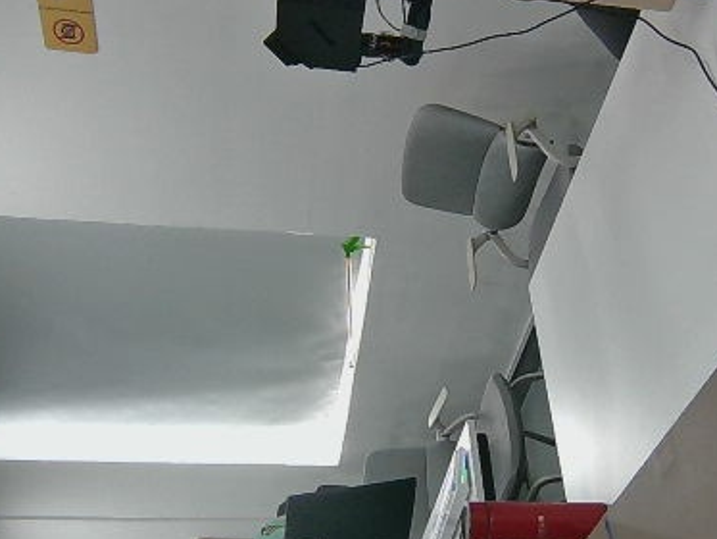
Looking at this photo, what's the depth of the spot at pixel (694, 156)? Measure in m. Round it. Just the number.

1.14

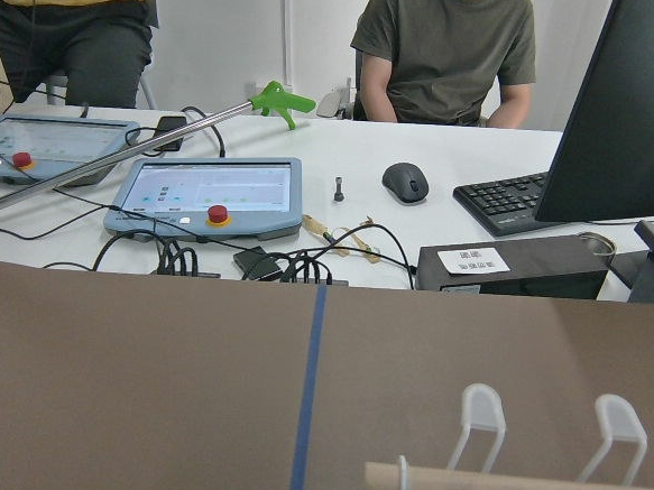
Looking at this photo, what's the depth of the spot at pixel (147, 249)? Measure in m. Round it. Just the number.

0.77

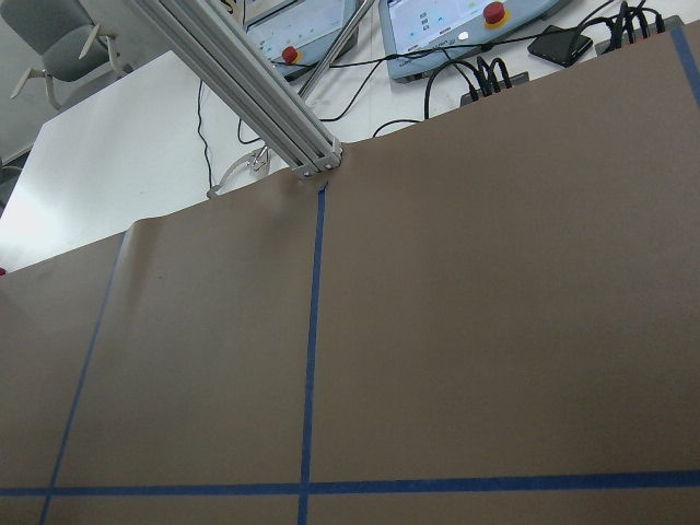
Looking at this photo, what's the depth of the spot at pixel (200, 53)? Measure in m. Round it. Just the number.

0.49

